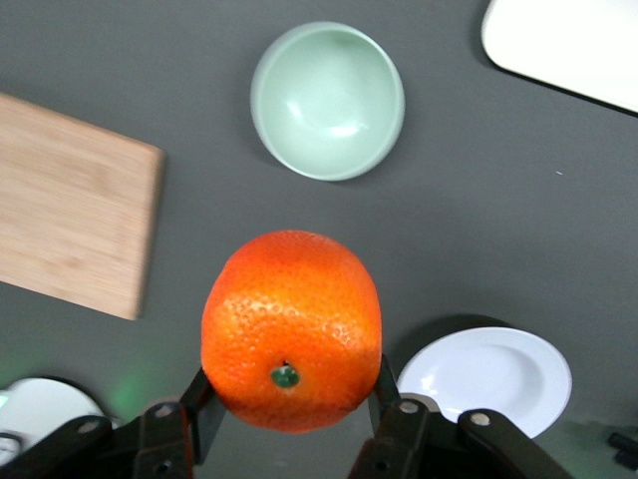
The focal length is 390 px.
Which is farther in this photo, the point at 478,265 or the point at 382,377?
the point at 478,265

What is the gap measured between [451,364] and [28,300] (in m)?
0.58

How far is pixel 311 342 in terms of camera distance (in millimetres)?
119

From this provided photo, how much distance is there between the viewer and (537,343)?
0.47 metres

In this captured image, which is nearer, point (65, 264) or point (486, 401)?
point (65, 264)

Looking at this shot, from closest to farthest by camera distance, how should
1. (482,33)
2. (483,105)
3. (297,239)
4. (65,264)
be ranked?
(297,239), (482,33), (483,105), (65,264)

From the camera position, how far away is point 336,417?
13.3cm

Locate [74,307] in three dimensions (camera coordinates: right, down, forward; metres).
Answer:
(-0.338, 0.088, 0.523)

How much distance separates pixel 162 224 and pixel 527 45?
0.43 m

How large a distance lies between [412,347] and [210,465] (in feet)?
1.30

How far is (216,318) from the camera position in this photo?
124mm

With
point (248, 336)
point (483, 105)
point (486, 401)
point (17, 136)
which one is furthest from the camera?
point (486, 401)

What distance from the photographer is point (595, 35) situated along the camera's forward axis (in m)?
0.36

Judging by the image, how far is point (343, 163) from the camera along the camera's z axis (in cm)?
38.6

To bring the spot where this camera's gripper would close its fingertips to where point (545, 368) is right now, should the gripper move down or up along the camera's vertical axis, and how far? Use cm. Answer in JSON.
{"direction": "down", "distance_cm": 9.6}

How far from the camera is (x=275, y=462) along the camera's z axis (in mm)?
624

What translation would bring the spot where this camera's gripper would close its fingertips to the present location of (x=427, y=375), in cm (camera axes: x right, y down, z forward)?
(15.0, 11.3, 34.6)

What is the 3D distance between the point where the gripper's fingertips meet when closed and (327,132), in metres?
0.30

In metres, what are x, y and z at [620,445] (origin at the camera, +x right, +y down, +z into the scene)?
(0.426, 0.288, 0.549)

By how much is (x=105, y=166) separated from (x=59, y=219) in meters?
0.10

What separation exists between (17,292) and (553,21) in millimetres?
703

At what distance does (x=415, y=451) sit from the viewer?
90 mm

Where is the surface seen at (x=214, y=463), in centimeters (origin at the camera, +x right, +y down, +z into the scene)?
(-17.7, 36.3, 63.3)

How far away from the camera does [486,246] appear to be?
0.45 metres

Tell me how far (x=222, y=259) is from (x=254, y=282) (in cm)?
37.1

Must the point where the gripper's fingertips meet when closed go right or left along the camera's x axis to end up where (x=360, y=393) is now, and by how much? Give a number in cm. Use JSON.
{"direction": "right", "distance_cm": 2.3}
